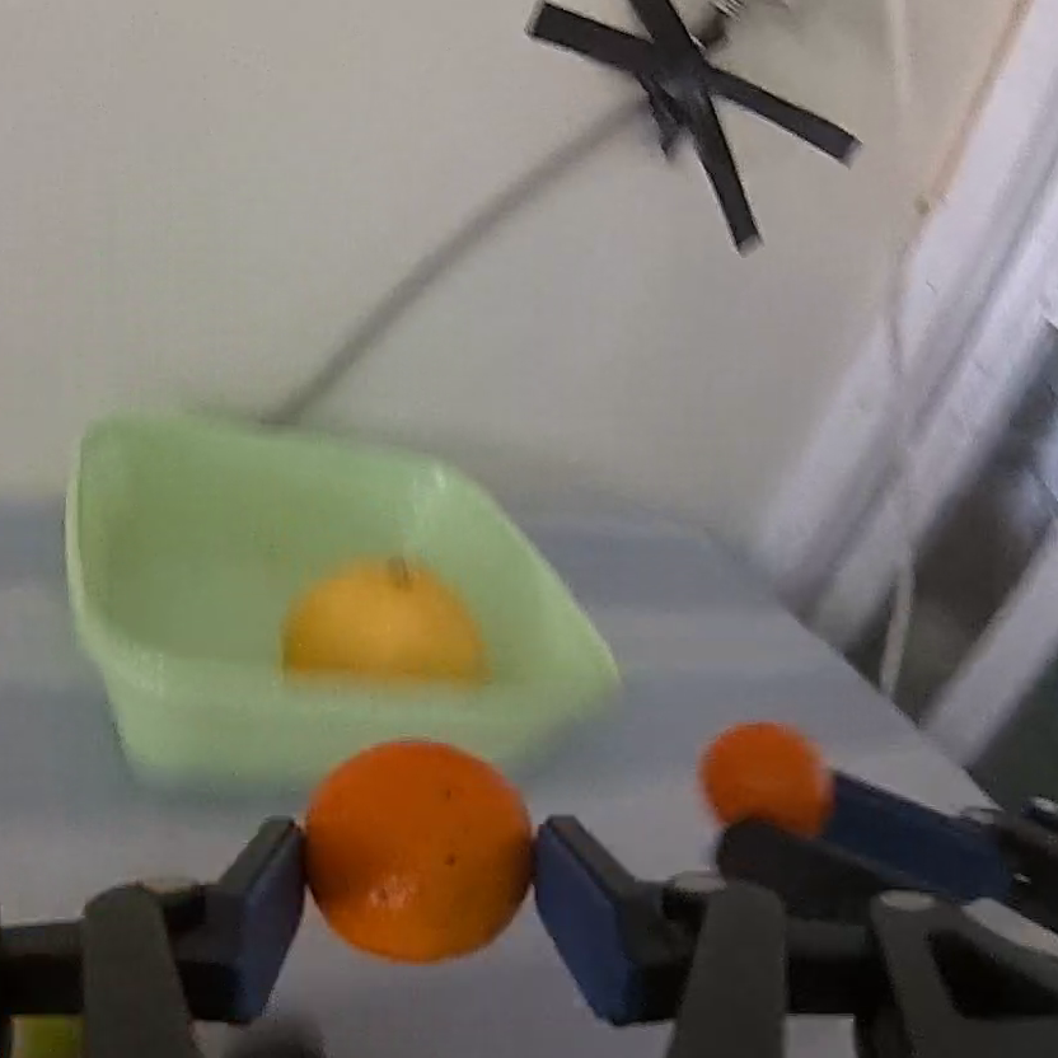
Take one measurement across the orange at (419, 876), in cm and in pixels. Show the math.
True span ≈ 3.4 cm
Edges: (419, 741), (419, 964)
Span in pixels = 964 - 741 = 223 px
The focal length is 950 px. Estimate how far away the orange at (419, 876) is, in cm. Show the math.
Depth = focal length × true span / span in pixels = 950 × 3.4 / 223 = 14.5 cm
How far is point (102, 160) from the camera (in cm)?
31.3
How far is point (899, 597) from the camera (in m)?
0.586
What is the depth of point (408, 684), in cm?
27.4
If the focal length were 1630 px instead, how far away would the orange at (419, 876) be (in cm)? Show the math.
Depth = focal length × true span / span in pixels = 1630 × 3.4 / 223 = 24.9 cm
